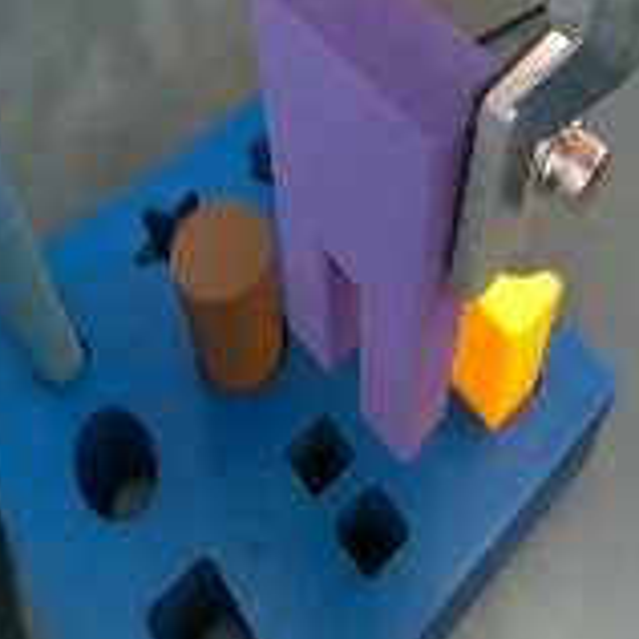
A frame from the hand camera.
Query: does the spot at pixel (636, 103) exceed 20 centimetres in distance from the camera
[A] No
[B] Yes
Result: B
Query: What's the depth to the spot at pixel (434, 18)?
[A] 7.3 centimetres
[B] 21.7 centimetres
[C] 12.5 centimetres
Result: C
Query: Does the spot at pixel (523, 446) lie farther from the camera than the spot at pixel (426, 111)?
[A] No
[B] Yes
Result: B
Query: How far is the spot at pixel (426, 111) located from the spot at pixel (523, 446)?
[A] 57.2 centimetres
[B] 31.7 centimetres
[C] 17.5 centimetres
[D] 9.7 centimetres
Result: C
Query: Depth-wise, which is further back, the spot at pixel (272, 422) or the spot at pixel (442, 370)?
[A] the spot at pixel (272, 422)
[B] the spot at pixel (442, 370)
Result: A
